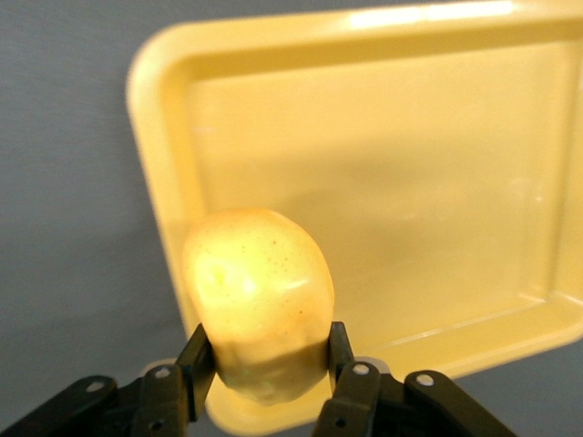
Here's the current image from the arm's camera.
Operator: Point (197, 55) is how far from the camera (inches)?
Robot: 7.3 in.
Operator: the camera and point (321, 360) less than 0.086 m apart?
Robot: No.
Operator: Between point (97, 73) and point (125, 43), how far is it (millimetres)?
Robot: 22 mm.
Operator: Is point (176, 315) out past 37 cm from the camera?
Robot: No.
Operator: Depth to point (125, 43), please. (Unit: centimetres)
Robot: 19.2 cm.
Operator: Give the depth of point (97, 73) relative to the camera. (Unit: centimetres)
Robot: 19.3 cm.
